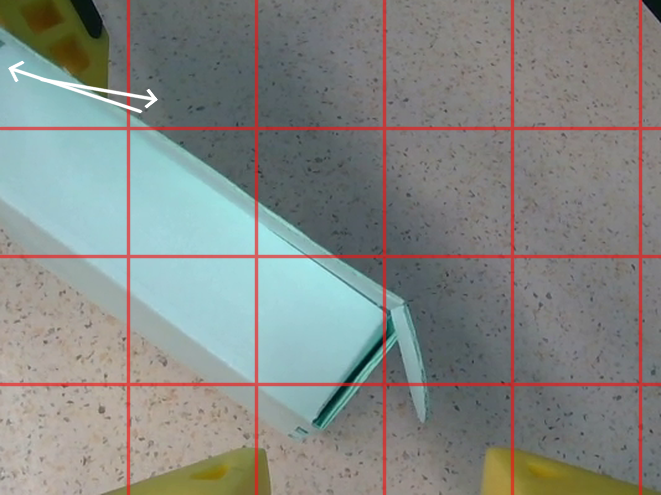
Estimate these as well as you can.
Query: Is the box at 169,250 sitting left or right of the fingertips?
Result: left
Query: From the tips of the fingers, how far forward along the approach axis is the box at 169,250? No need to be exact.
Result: 2 inches
